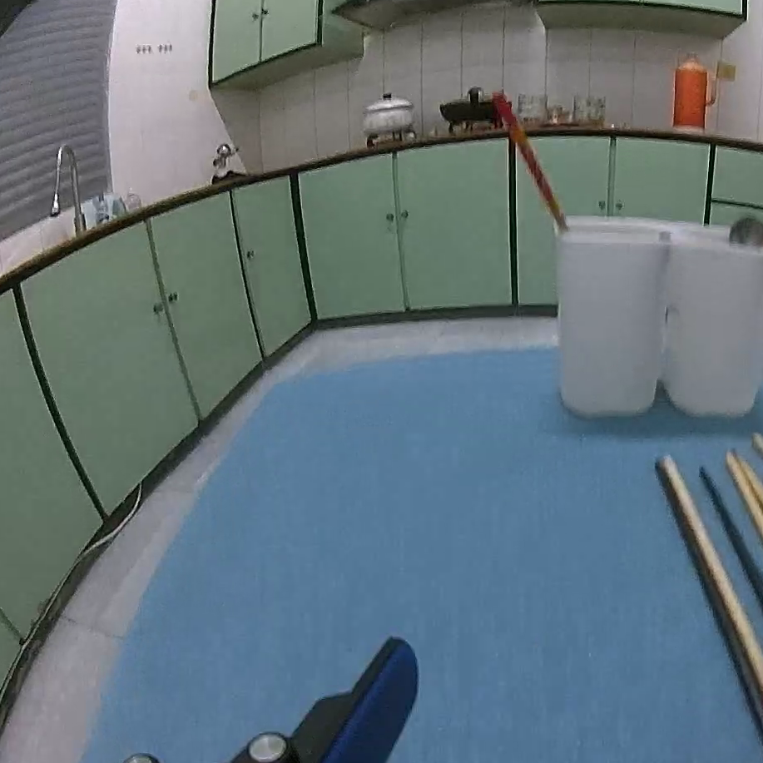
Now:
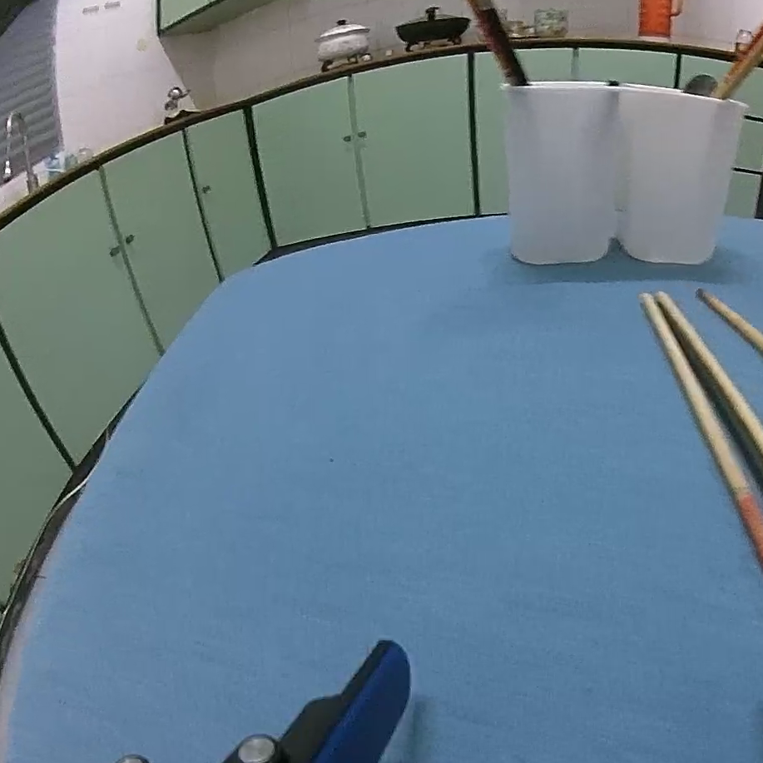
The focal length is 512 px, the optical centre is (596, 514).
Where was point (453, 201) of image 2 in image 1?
[493, 289]
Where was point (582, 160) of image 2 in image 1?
[631, 314]
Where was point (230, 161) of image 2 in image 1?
[274, 229]
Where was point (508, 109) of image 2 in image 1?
[559, 258]
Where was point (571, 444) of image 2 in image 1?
[621, 633]
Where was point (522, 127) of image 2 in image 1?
[573, 278]
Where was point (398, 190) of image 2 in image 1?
[438, 275]
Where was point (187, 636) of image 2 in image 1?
out of view
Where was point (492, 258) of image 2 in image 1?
[541, 404]
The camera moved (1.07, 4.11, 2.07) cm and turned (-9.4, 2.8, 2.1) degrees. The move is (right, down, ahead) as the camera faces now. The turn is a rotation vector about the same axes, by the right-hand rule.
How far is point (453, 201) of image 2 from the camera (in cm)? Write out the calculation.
In image 1: (493, 289)
Lens distortion: too large to triangulate
Estimated depth ~ 168.8 cm
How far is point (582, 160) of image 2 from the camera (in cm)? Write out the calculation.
In image 1: (631, 314)
Lens distortion: too large to triangulate
Estimated depth ~ 25.1 cm
